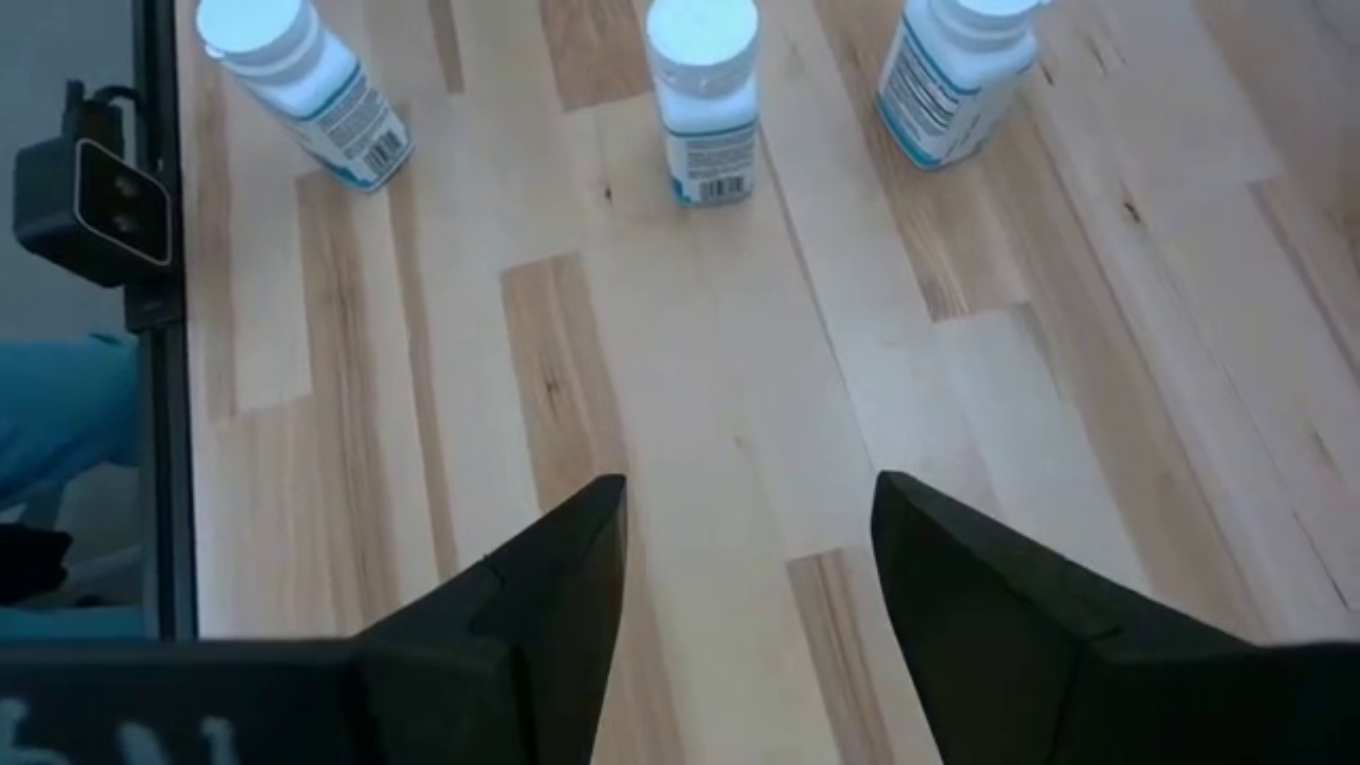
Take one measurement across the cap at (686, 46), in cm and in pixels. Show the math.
Real size ~ 3.6 cm
Opposite edges: (649, 46), (755, 46)
Size in pixels = 755 - 649 = 106 px
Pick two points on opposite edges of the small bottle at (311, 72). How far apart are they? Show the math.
Real size ~ 3.9 cm
Opposite edges: (272, 114), (341, 42)
Size in pixels = sqrt((341 - 272)**2 + (114 - 42)**2) = 100 px
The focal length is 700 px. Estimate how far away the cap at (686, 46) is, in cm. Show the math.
Depth = focal length * real size / size in pixels = 700 * 3.6 / 106 = 23.8 cm
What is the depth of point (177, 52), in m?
0.352
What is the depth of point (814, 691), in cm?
25.2
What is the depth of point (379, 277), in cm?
30.9
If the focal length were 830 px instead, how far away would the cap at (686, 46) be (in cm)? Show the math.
Depth = focal length * real size / size in pixels = 830 * 3.6 / 106 = 28.2 cm
